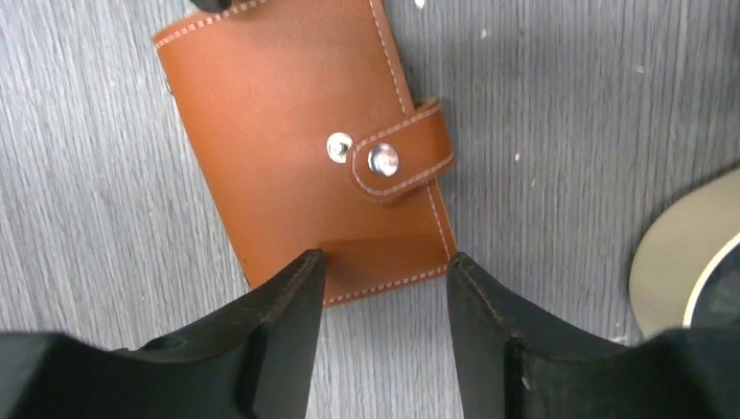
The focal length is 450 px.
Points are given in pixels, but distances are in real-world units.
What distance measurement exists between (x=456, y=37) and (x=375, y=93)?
4.0 centimetres

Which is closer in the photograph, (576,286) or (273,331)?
(273,331)

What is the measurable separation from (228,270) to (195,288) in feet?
0.053

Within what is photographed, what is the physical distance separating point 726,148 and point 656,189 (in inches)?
1.09

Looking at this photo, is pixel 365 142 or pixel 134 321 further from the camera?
pixel 134 321

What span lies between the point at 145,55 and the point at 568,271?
17.5cm

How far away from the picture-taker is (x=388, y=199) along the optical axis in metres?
0.141

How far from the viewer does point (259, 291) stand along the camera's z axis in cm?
10.8

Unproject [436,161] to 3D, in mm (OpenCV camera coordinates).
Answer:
(21, -15, 140)

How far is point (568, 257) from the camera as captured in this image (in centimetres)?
17.0

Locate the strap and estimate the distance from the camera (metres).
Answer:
(397, 159), 0.138 metres

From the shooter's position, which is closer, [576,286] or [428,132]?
[428,132]

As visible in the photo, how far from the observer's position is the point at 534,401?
0.060 m

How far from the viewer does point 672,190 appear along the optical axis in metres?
0.161

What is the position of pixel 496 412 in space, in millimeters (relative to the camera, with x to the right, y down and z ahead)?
(23, 36, 80)

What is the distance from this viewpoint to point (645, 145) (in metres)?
0.157

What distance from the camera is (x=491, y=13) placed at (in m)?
0.150

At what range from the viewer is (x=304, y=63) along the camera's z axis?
5.41 inches

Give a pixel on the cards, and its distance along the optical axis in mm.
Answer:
[288,138], 144 mm
